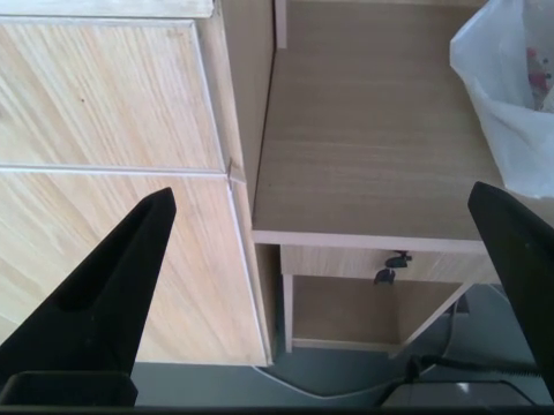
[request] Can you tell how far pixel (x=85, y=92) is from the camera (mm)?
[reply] 247mm
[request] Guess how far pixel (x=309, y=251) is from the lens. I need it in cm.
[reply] 45.7cm
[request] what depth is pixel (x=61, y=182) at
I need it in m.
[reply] 0.328m
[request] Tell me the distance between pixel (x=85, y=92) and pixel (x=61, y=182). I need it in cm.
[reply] 11.4cm
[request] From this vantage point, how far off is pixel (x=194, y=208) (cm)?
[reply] 34.9cm
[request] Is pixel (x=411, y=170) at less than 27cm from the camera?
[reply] no
